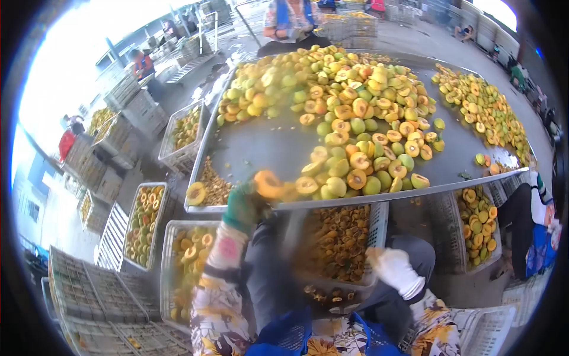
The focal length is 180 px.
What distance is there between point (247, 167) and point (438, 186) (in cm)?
70.5

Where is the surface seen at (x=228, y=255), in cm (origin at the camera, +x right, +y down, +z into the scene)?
(-12.2, 15.2, 32.7)

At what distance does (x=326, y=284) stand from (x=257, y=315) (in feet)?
1.284

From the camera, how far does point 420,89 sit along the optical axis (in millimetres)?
737

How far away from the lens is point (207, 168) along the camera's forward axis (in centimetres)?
69.0

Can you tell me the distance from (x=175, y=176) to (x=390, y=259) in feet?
4.996

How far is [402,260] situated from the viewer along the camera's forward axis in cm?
32.3

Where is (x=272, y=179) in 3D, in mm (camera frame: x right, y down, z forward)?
(-37, 1, 391)

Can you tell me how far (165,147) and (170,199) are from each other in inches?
17.69

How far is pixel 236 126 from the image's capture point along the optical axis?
31.74 inches

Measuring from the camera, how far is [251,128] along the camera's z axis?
786 mm

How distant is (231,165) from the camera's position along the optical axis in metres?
0.695

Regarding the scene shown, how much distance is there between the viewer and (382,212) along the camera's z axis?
0.671 m

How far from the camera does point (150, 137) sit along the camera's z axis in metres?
1.667

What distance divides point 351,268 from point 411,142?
1.951 feet

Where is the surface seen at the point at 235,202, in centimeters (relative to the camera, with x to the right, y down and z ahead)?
(-10.8, 4.5, 34.8)

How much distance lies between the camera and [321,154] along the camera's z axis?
600 mm
